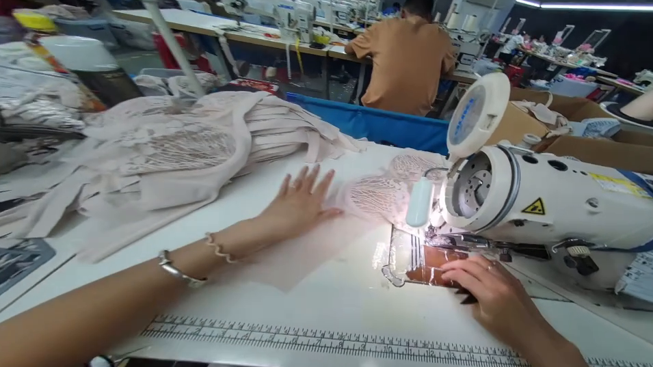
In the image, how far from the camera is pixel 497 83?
0.526 ft

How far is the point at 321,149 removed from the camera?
0.512m

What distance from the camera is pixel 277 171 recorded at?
18.96 inches

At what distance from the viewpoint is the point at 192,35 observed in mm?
2006

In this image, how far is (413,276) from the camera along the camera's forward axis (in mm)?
304

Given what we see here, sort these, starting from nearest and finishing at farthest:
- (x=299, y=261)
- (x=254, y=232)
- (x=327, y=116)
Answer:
(x=254, y=232) → (x=299, y=261) → (x=327, y=116)

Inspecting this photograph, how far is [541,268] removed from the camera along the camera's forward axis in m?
0.295

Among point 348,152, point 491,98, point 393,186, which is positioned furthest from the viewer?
point 348,152

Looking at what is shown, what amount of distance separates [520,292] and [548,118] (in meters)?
0.664

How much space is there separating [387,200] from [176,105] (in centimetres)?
43.2

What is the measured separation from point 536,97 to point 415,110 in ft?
2.123

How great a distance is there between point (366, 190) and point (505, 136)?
14.37 inches

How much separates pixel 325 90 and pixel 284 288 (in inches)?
80.59

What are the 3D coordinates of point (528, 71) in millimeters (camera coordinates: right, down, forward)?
(4520, -3418, 3916)

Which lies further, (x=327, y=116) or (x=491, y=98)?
(x=327, y=116)

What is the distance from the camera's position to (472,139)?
7.26 inches

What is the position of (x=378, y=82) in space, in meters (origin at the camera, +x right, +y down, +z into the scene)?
(0.280, -0.727, 1.133)

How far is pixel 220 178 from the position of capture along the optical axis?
40.3 centimetres

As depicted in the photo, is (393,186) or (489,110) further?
(393,186)

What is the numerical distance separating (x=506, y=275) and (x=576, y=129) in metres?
0.746

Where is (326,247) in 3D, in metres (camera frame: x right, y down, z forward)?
(0.003, 0.127, 0.333)

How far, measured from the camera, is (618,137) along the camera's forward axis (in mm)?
441

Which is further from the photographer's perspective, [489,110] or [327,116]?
[327,116]
